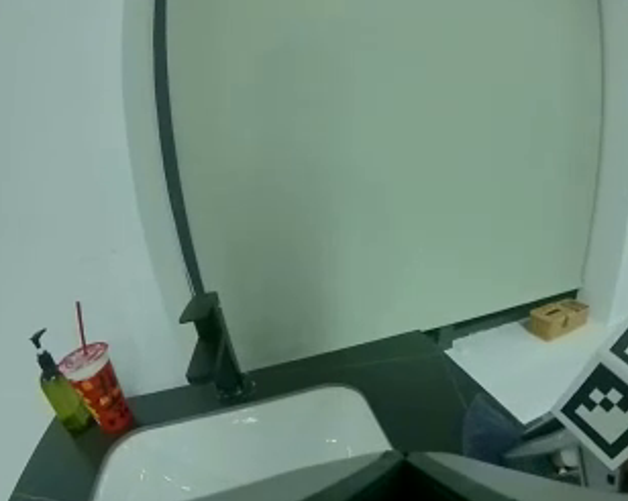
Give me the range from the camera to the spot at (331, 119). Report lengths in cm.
Around 78 cm.
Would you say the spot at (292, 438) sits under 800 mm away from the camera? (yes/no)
Yes.
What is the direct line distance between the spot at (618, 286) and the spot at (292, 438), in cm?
Around 138 cm.
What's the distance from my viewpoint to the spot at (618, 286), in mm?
Around 875 mm.
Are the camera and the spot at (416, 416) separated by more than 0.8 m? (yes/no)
No.
